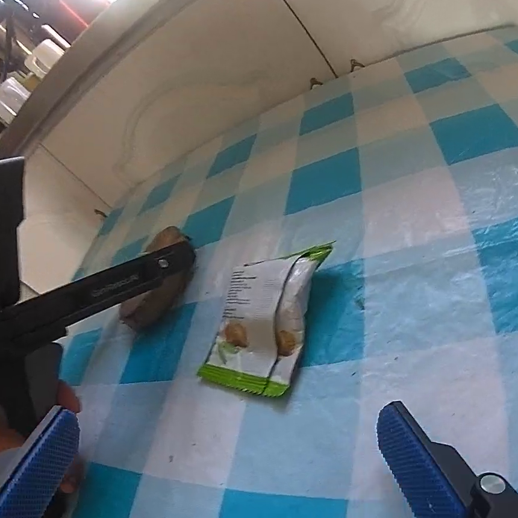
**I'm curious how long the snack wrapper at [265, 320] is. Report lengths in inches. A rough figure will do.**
The longest side of the snack wrapper at [265, 320] is approximately 3 inches.

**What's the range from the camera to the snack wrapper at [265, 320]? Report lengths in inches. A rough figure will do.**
From the viewpoint of this photo, the snack wrapper at [265, 320] is 7 inches away.

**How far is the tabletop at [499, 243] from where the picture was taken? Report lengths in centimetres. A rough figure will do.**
The distance from the camera to the tabletop at [499, 243] is 13 centimetres.

